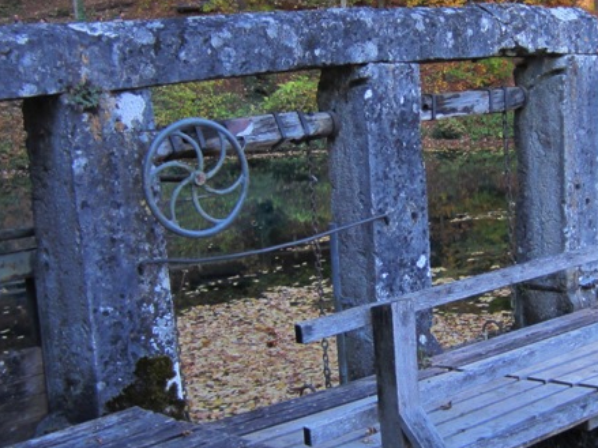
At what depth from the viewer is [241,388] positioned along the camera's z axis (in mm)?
10856

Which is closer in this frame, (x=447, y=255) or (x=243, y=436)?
(x=243, y=436)

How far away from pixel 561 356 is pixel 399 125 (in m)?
1.84

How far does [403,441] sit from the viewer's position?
449cm

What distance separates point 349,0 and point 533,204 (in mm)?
19166

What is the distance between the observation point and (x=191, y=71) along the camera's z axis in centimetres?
591

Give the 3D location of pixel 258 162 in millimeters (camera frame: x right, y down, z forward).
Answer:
(-891, -1384, 23500)

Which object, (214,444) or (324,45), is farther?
(324,45)

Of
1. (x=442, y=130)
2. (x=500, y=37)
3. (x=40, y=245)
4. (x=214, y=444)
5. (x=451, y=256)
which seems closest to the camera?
(x=214, y=444)

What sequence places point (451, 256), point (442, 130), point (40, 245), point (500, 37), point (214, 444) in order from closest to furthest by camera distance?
point (214, 444) → point (40, 245) → point (500, 37) → point (451, 256) → point (442, 130)

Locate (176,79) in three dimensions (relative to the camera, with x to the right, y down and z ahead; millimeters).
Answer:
(-675, -808, 5877)

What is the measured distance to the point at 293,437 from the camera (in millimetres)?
5403

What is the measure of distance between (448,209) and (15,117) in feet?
35.1

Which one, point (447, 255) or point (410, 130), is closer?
point (410, 130)

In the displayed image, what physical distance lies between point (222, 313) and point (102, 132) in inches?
315

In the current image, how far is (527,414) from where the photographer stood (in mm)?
5517

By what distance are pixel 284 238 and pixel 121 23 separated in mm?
11580

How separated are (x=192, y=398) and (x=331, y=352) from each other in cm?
220

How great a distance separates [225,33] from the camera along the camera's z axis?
5956 mm

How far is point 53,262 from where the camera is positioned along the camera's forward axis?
19.4 ft

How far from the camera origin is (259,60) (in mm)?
6039

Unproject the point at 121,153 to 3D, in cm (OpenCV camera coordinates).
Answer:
(-96, -39, 581)

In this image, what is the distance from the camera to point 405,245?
266 inches
